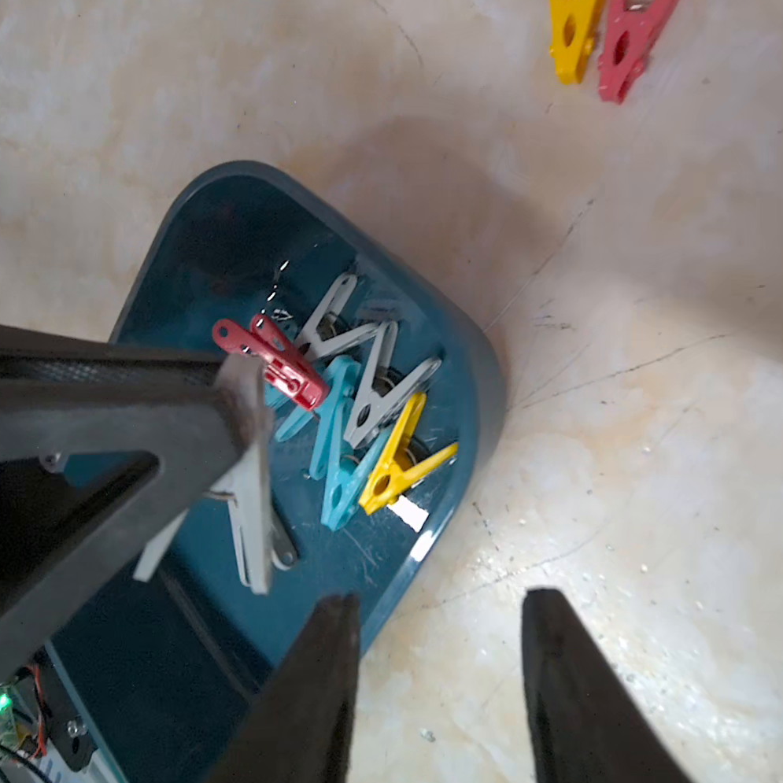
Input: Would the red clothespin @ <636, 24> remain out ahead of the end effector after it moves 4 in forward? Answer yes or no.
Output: yes
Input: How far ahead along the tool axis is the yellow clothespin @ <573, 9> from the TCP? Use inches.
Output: around 6.7 in
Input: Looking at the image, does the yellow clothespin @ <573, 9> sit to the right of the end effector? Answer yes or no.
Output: yes
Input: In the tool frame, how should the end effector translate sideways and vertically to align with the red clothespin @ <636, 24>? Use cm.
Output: 6.8 cm to the right / 9.6 cm up
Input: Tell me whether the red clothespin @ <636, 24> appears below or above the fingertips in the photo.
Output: above
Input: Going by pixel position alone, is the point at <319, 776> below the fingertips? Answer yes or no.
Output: yes
